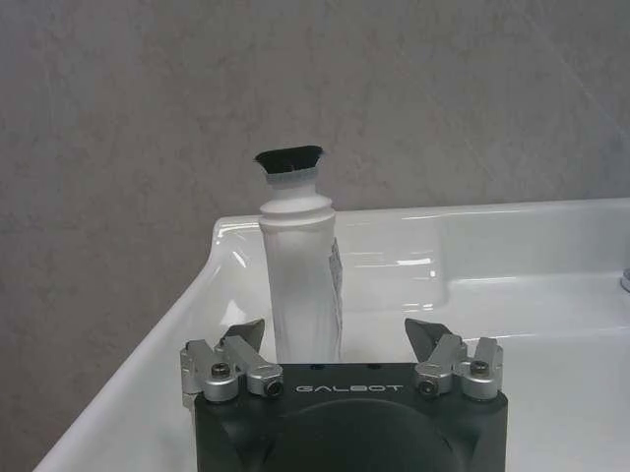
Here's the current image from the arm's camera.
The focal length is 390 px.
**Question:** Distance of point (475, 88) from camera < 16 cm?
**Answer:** No.

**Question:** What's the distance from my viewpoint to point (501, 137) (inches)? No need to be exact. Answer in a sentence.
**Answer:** Point (501, 137) appears at a camera distance of 15 in.

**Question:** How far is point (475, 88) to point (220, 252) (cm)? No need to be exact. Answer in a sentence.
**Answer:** Measured in 3D, the distance from point (475, 88) to point (220, 252) is 28 cm.

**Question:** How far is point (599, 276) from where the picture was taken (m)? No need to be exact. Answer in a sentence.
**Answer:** Point (599, 276) appears at a camera distance of 0.36 m.

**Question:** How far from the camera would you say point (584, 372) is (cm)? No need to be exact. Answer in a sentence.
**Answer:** Point (584, 372) is at a depth of 28 cm.

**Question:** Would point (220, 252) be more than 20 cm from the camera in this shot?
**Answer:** Yes.

